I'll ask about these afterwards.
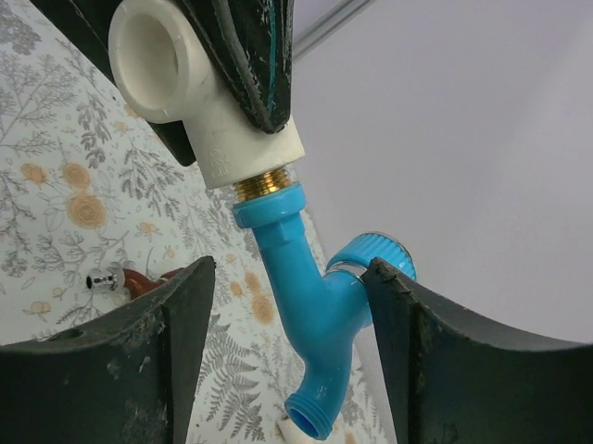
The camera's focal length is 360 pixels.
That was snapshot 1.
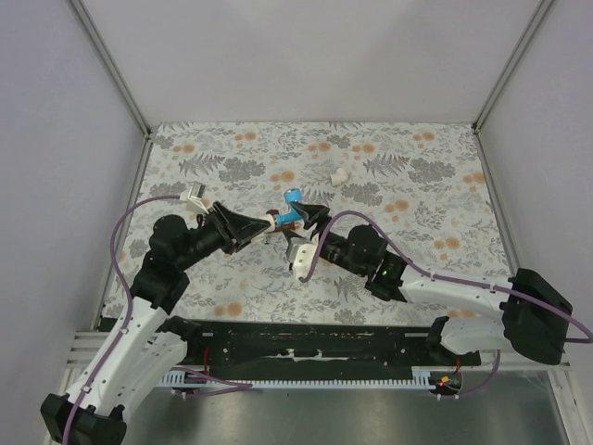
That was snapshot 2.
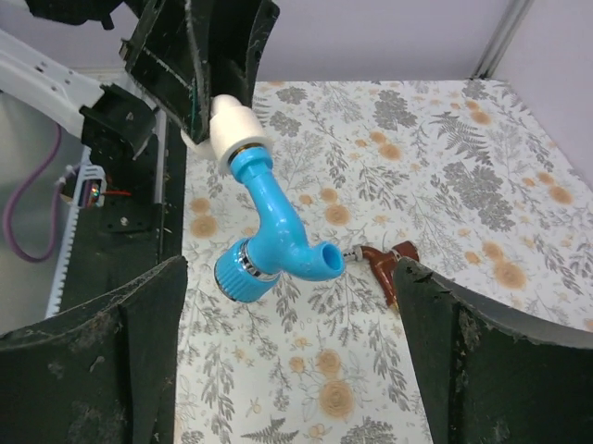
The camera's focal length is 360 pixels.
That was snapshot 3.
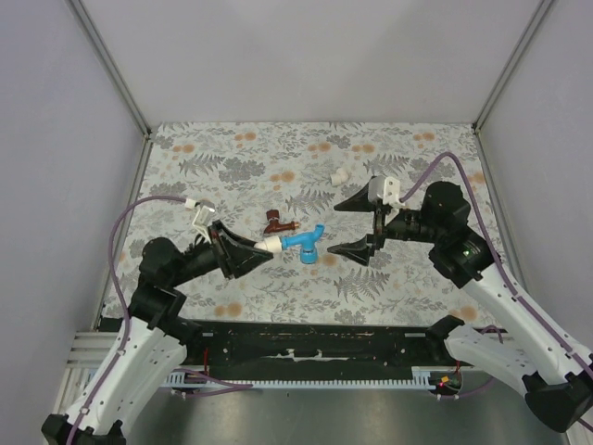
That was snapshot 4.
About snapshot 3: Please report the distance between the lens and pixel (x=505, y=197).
61.4 cm
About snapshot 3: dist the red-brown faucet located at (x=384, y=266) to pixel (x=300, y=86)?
43.9 cm
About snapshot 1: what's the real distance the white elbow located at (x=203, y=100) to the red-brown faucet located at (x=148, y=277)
33.0 cm
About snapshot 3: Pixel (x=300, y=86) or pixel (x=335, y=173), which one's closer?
pixel (x=335, y=173)
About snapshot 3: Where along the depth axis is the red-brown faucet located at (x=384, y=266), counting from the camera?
49.1 cm
